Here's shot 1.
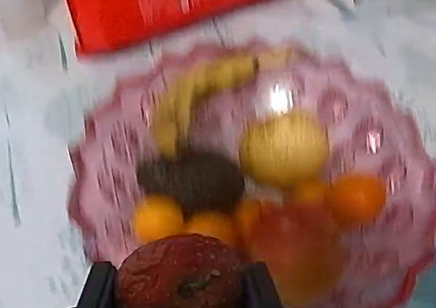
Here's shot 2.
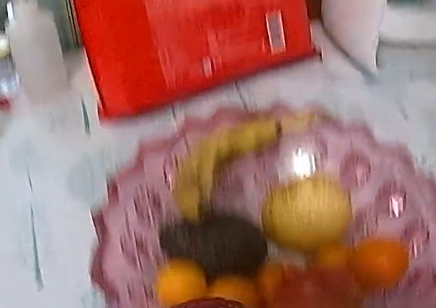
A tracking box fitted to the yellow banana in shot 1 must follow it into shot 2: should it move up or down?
down

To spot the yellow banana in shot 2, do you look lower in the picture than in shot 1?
yes

